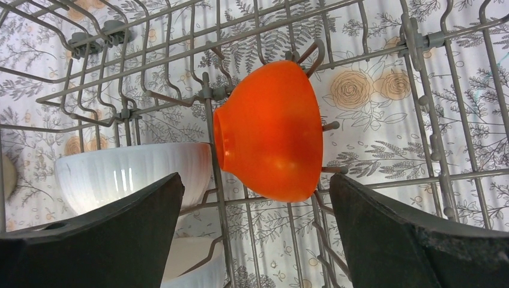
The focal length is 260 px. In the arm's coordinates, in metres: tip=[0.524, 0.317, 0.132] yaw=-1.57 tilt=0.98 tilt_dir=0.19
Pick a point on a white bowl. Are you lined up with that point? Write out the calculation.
White bowl: at (101, 175)
Spot straight below the gripper: (264, 177)
Gap right in the picture: about -0.098 m
Gap up in the picture: about 0.003 m
Picture right, in the arm's axes = (cos(yaw), sin(yaw)) = (cos(-1.57), sin(-1.57)) = (0.001, -1.000)
Picture up, in the arm's axes = (-sin(yaw), cos(yaw)) = (1.000, 0.001)
Move = gap right * picture right + gap up * picture up = -0.098 * (0.001, -1.000) + 0.003 * (1.000, 0.001) = (0.003, 0.098) m
Goal = tip + move = (0.524, 0.317) + (0.003, 0.098) = (0.527, 0.415) m
Distance to move = sqrt(0.003^2 + 0.098^2) = 0.098 m
Lined up (within 0.02 m)? 0.098 >= 0.02, so no
